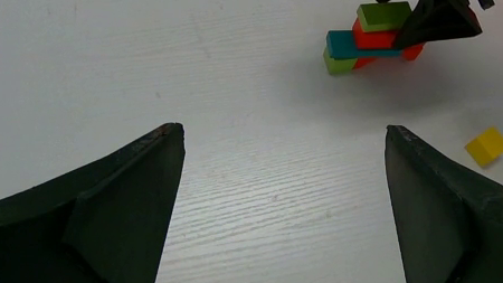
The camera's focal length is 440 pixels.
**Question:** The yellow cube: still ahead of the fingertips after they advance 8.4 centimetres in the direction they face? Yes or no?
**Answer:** Yes

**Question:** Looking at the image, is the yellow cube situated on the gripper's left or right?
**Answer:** Right

